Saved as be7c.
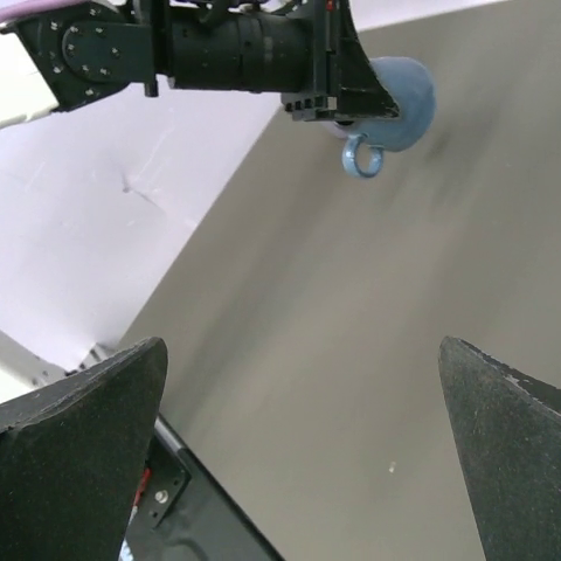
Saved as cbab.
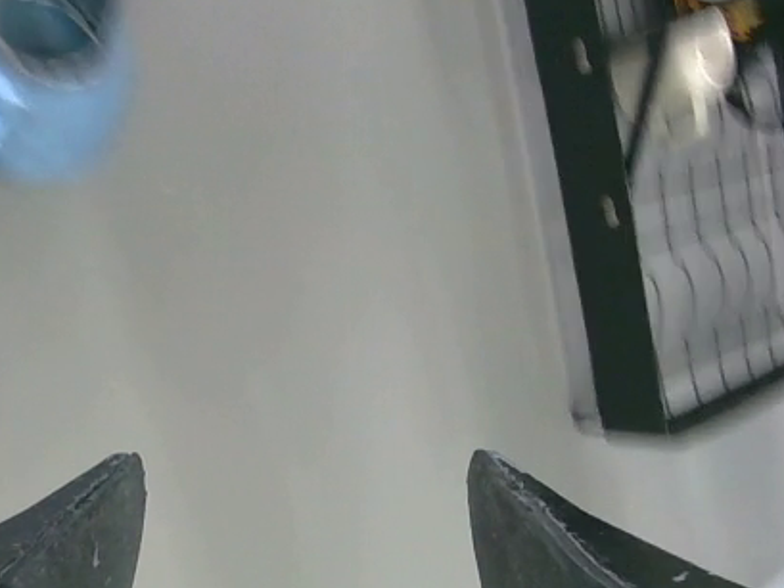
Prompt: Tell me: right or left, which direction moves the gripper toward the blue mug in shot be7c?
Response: Right

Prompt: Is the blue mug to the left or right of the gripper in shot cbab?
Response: Left

